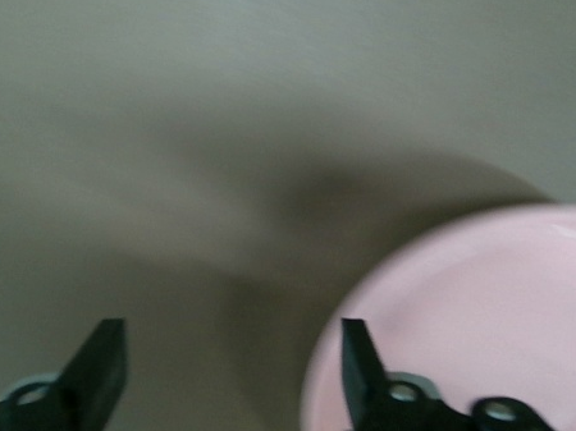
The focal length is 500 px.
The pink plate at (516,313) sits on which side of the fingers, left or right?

The answer is right.

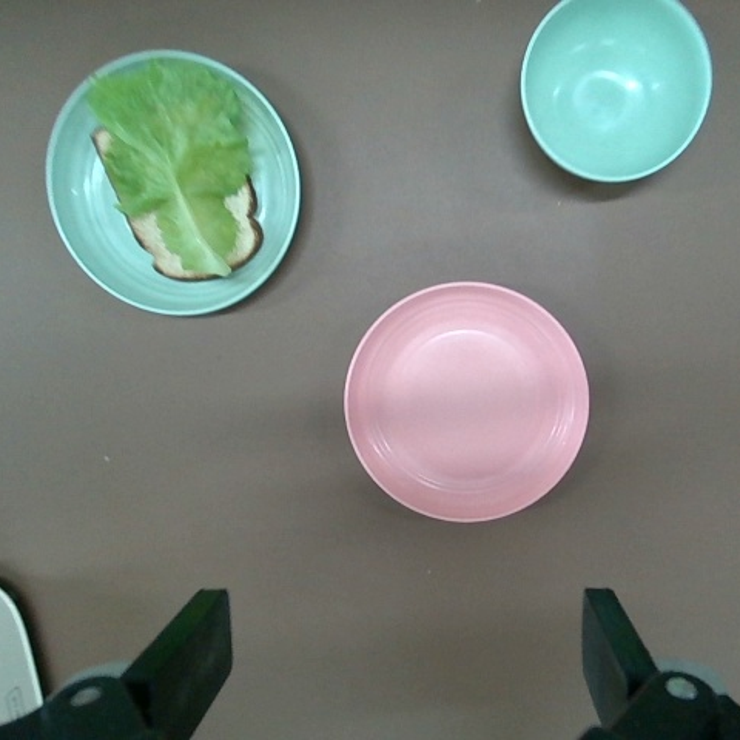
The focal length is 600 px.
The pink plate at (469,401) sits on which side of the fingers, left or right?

The answer is right.

